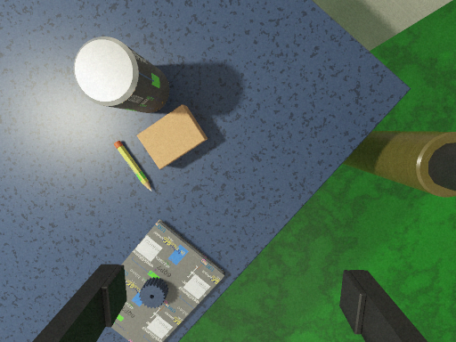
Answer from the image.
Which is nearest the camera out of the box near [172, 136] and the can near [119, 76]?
can

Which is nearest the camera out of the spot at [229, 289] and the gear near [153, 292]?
gear near [153, 292]

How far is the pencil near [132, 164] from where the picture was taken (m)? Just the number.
0.383

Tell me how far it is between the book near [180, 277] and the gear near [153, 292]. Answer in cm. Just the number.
4.4

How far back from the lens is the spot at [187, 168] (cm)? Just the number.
39.0

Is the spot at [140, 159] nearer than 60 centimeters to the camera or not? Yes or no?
Yes.

